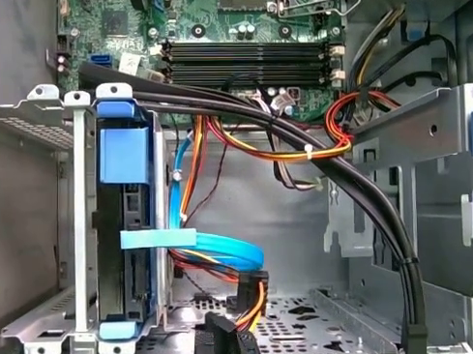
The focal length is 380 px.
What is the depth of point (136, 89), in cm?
25.6
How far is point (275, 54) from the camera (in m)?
0.322
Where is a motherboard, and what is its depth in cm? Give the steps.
Position in the image: (188, 23)
Edge pixels: (58, 41), (341, 41)
Size in the image = 341 - 58 = 283 px
Actual size: about 24.1 cm
Distance = focal length * actual size / size in the image = 380 * 24.1 / 283 = 32.4 cm
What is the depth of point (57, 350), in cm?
17.9
